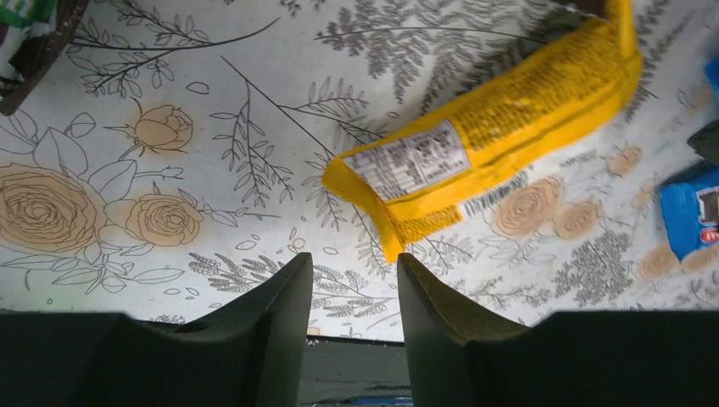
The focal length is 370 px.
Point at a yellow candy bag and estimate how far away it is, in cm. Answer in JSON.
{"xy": [408, 177], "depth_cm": 13.8}
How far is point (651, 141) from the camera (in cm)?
18.9
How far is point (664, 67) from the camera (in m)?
0.164
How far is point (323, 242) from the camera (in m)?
0.174
